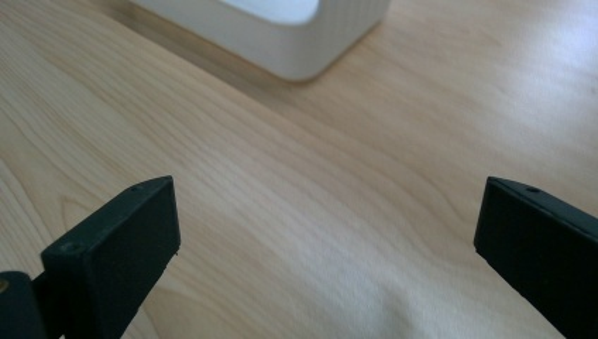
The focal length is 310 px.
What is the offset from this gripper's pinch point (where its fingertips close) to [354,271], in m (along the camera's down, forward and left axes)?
(0.039, 0.029, -0.017)

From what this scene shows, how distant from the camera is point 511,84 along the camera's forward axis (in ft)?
0.69

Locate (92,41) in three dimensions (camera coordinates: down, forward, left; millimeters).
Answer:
(-106, 250, 169)

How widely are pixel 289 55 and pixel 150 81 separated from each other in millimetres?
108

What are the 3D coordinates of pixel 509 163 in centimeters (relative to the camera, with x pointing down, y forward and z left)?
(-0.4, 17.3, -12.1)

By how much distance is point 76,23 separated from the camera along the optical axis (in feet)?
0.87

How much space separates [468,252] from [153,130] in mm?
190

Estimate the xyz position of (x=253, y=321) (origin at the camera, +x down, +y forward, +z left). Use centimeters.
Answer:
(6.4, 13.0, 1.9)

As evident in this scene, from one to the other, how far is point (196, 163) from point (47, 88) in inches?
5.49

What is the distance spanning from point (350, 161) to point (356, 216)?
0.03 m

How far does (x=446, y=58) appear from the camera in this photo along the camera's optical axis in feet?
0.74

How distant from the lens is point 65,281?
0.05m

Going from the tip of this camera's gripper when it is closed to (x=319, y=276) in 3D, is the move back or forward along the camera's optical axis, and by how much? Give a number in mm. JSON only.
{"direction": "forward", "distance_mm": 28}

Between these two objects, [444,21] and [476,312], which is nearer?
[476,312]

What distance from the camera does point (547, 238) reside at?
0.07 metres

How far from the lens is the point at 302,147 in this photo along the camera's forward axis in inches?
7.18

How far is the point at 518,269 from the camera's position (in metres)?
0.08

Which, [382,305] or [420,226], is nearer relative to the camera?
[382,305]

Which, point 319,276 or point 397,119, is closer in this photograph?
point 319,276

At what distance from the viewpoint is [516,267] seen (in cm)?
7.7

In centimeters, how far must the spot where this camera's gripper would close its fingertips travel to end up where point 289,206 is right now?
5.1

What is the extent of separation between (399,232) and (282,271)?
2.38 inches

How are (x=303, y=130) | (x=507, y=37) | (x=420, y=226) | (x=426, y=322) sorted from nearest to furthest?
1. (x=426, y=322)
2. (x=420, y=226)
3. (x=303, y=130)
4. (x=507, y=37)

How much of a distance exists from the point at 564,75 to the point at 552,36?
0.05 meters

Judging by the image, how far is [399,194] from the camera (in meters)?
0.16

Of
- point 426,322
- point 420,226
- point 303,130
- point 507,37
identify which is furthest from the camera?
point 507,37

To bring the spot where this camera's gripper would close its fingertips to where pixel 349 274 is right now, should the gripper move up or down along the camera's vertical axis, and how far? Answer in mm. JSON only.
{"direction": "down", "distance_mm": 40}
